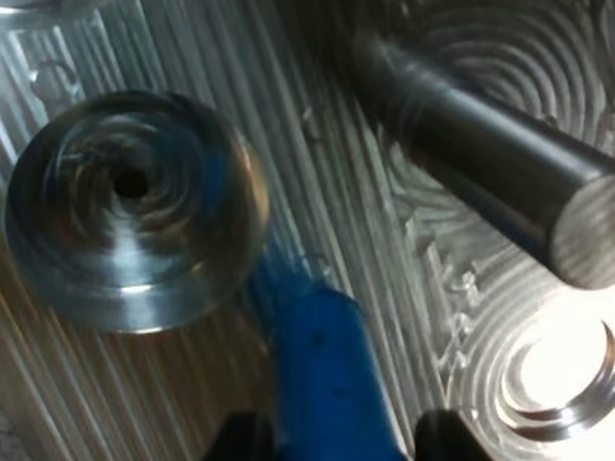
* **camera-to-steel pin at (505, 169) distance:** 5 inches
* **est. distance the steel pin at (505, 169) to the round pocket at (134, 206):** 2 inches
